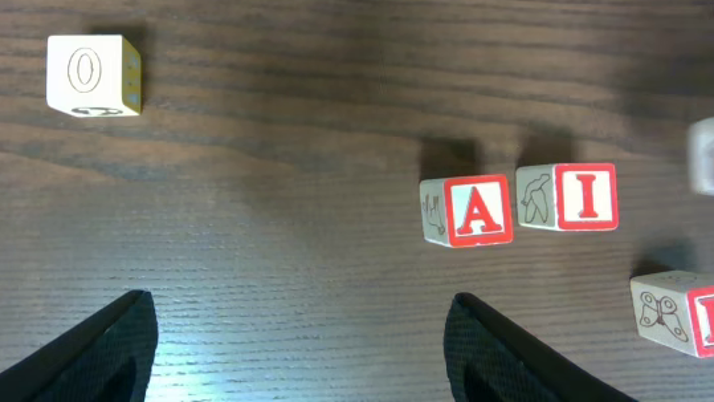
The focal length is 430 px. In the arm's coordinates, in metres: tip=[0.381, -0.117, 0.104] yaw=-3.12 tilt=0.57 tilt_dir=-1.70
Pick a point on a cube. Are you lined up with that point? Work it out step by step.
Cube: at (566, 191)
Going straight down, the gripper lands at: (272, 257)
Offset right in the image ≈ 0.128 m
Offset up in the image ≈ 0.033 m
Image right, in the arm's axes = (cos(yaw), sin(yaw)) = (cos(-3.12), sin(-3.12)) = (-1.000, -0.022)
Image up, in the arm's axes = (-sin(yaw), cos(yaw)) = (0.022, -1.000)
Move = offset right × image right + offset up × image up = 0.128 × (-1.000, -0.022) + 0.033 × (0.022, -1.000) = (-0.127, -0.036) m
Goal = tip + move = (0.381, -0.117) + (-0.127, -0.036) = (0.254, -0.153) m
Distance to move = √((-0.127)² + (-0.036)²) = 0.132 m
Lined up (within 0.02 m)? 0.132 ≥ 0.02, so no
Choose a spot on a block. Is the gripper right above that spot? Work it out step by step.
Block: at (466, 208)
Going straight down, the gripper lands at: (272, 257)
Offset right in the image ≈ 0.082 m
Offset up in the image ≈ 0.024 m
Image right, in the arm's axes = (cos(yaw), sin(yaw)) = (cos(-3.12), sin(-3.12)) = (-1.000, -0.022)
Image up, in the arm's axes = (-sin(yaw), cos(yaw)) = (0.022, -1.000)
Move = offset right × image right + offset up × image up = 0.082 × (-1.000, -0.022) + 0.024 × (0.022, -1.000) = (-0.081, -0.026) m
Goal = tip + move = (0.381, -0.117) + (-0.081, -0.026) = (0.300, -0.143) m
Distance to move = √((-0.081)² + (-0.026)²) = 0.085 m
Lined up (within 0.02 m)? 0.085 ≥ 0.02, so no
